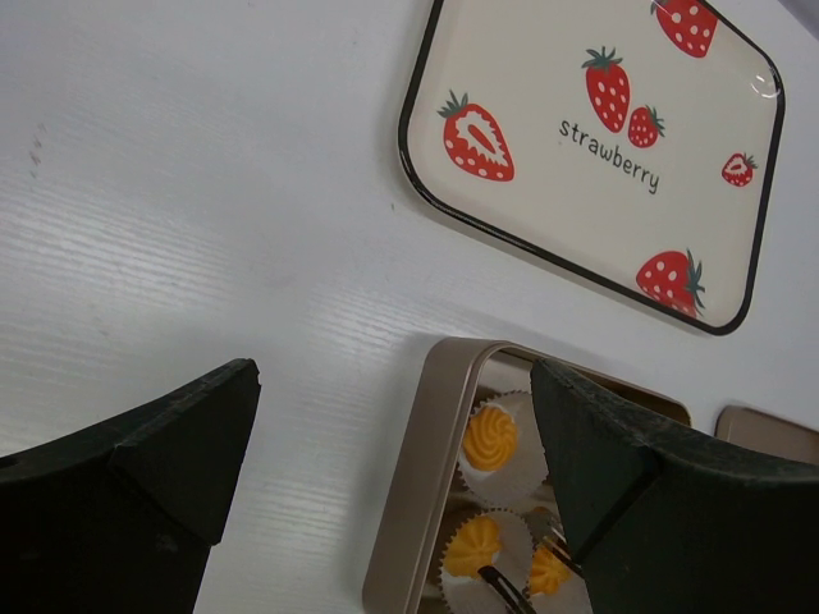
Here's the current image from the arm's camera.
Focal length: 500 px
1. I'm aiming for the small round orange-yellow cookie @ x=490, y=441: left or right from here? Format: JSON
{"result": "right"}
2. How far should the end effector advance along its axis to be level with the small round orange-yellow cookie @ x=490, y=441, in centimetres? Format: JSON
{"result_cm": 5.6}
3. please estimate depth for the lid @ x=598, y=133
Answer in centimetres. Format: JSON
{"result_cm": 37.7}
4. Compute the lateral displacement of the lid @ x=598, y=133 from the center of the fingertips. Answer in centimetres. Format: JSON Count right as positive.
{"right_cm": 14.7}
